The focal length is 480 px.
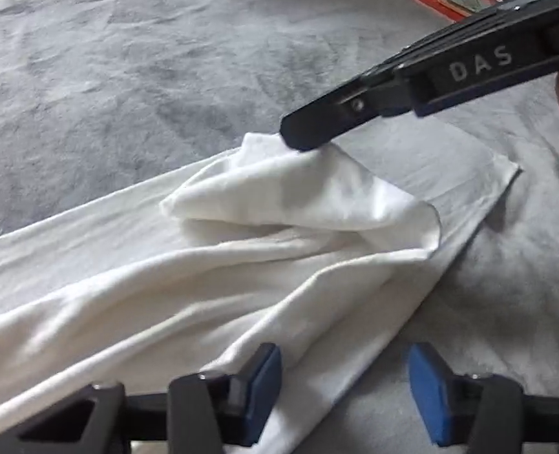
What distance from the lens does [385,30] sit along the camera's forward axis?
0.418 m

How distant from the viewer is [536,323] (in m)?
0.203

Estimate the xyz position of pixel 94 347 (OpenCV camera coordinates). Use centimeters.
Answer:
(-6.5, 4.0, 15.4)

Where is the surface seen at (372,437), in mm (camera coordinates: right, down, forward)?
(31, 73, 154)

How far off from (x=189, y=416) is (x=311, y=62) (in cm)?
30.1

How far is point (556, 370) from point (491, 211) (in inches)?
4.14

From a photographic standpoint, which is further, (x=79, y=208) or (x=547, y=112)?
(x=547, y=112)

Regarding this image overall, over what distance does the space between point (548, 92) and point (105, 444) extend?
18.71 inches

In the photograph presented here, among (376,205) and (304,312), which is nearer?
(304,312)

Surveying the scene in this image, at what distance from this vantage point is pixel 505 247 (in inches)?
9.36

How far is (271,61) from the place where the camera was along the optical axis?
12.69 inches

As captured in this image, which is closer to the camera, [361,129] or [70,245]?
[70,245]

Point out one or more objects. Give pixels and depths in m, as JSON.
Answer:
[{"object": "white garment", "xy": [94, 289], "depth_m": 0.161}, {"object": "grey bed", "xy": [29, 57], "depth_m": 0.281}]

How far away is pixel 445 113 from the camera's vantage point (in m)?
0.327

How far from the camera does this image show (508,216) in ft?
0.847

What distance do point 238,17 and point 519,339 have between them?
32.8cm

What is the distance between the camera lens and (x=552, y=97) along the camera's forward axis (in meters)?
0.401

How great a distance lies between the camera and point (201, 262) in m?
0.180
